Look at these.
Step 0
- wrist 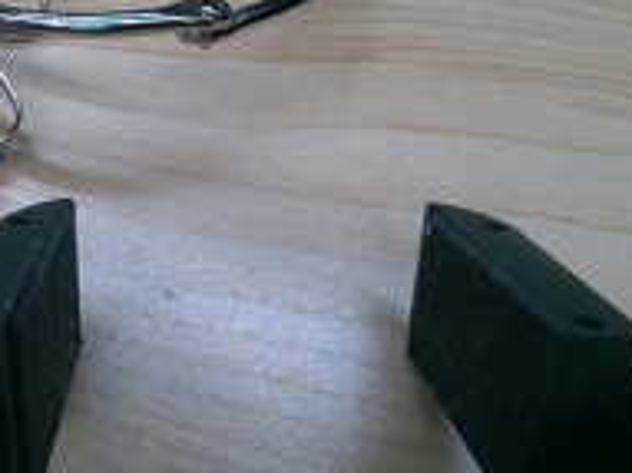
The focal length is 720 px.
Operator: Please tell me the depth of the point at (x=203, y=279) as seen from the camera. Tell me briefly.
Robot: Around 11.3cm.
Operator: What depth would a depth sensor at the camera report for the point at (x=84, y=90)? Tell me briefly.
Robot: I'd estimate 12.6cm.
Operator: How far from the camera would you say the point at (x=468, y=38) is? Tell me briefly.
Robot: That's 14.8cm.
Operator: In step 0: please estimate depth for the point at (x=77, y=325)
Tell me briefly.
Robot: 10.3cm, roughly.
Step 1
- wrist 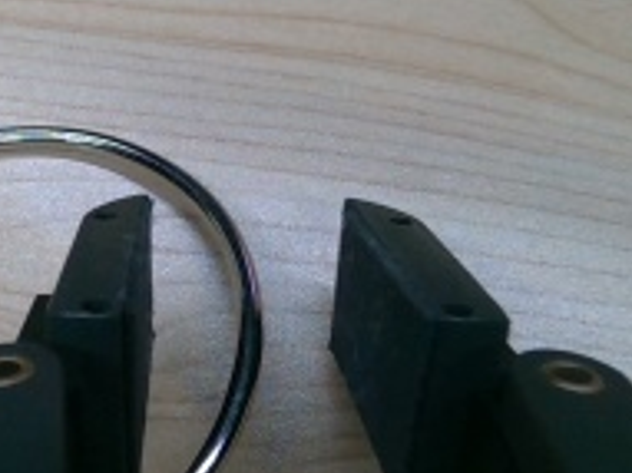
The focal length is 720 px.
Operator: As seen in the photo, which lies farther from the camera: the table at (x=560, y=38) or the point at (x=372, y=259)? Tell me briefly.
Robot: The table at (x=560, y=38) is further away.
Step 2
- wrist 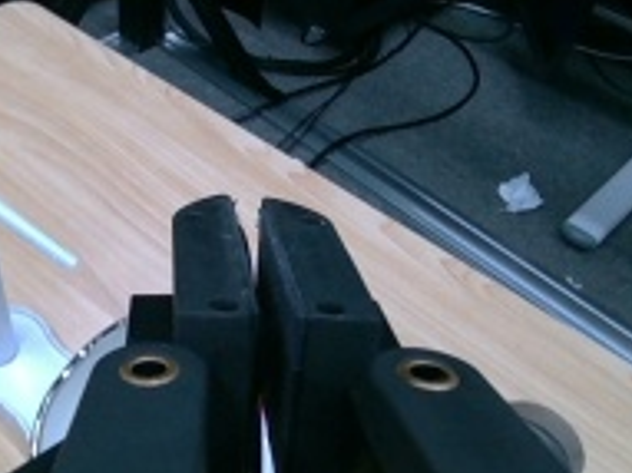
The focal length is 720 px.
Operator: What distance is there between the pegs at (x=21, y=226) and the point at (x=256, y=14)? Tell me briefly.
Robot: It's about 137.3cm.
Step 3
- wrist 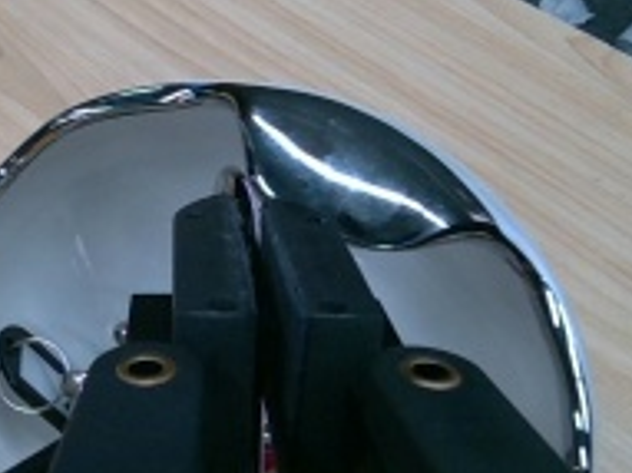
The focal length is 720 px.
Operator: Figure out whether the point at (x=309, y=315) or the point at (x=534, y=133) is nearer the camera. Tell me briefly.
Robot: The point at (x=309, y=315) is the nearer one.
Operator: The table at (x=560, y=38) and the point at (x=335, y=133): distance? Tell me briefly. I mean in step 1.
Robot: approx 4.7cm
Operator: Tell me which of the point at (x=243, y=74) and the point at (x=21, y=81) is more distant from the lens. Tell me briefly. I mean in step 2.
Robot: The point at (x=243, y=74) is farther.
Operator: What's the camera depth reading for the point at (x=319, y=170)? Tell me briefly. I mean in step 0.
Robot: Maybe 12.6cm.
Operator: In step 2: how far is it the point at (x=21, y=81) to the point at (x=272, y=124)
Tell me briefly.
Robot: About 102.4cm.
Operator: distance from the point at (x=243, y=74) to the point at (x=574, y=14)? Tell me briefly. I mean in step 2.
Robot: Just about 66.8cm.
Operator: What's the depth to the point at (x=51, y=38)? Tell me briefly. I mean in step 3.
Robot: 28.9cm.
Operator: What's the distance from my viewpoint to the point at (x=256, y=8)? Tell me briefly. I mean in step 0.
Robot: I'd say 11.2cm.
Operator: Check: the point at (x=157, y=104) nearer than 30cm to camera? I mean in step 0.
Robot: Yep.
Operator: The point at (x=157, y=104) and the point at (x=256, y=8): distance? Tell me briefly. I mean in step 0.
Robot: 2.7cm or so.
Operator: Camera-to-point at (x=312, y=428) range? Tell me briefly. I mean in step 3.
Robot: Depth: 8.2cm.
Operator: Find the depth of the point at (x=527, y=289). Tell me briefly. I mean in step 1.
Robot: Estimated at 12.3cm.
